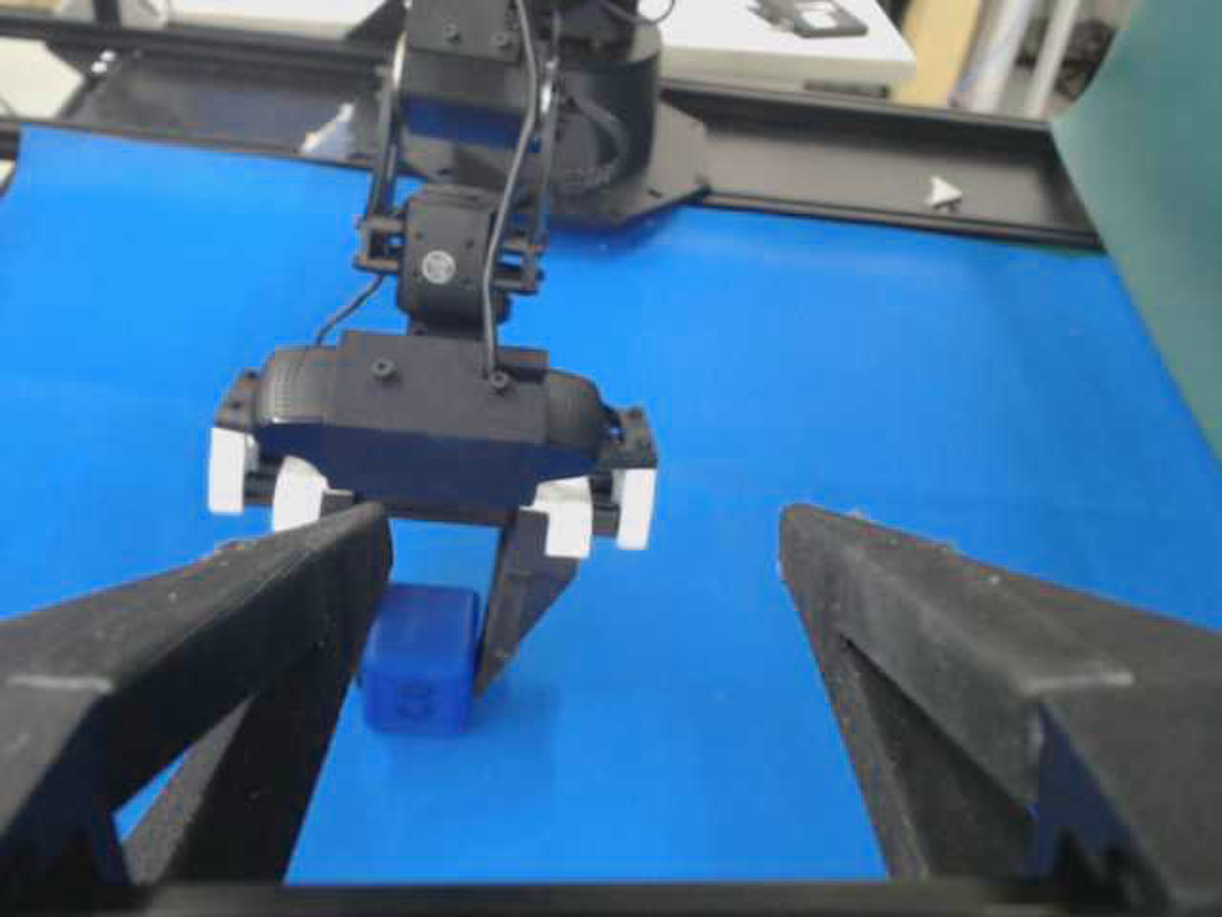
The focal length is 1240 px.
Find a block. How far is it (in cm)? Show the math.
Pixel: (422, 660)
Edge pixels: (413, 733), (426, 585)
Span in pixels = sqrt((426 - 413)**2 + (733 - 585)**2) = 149 px
Actual span ~ 5.5 cm
Depth = focal length * actual span / span in pixels = 1240 * 5.5 / 149 = 45.8 cm
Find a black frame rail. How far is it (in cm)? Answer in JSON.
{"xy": [860, 115], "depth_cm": 87.6}
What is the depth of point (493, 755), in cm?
45.6
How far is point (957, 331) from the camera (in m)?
0.71
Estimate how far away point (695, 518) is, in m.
0.57
